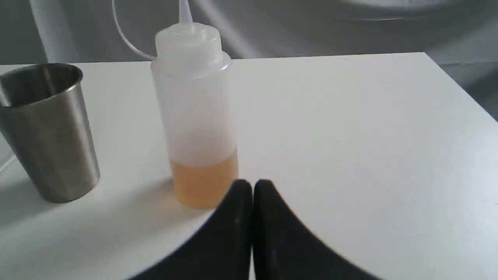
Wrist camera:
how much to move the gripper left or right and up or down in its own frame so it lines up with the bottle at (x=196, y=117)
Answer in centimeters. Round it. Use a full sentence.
Move the gripper 5 centimeters to the left and 3 centimeters down.
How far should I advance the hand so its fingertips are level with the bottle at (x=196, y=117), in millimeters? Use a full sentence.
The along-axis distance from the fingertips to the bottle at (x=196, y=117) works out to 172 millimeters.
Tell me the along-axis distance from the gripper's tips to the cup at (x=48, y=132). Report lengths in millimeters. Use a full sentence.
Projected onto the approach axis, the distance from the fingertips to the cup at (x=48, y=132) comes to 184 millimeters.
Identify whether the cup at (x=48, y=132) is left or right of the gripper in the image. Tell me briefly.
Measured against the claw, the cup at (x=48, y=132) lies left.
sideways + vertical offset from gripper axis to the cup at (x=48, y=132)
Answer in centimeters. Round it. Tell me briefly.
Shift 18 centimeters to the left and 4 centimeters down.
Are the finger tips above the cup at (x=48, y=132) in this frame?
No.
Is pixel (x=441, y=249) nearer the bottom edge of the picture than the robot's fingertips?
Yes.
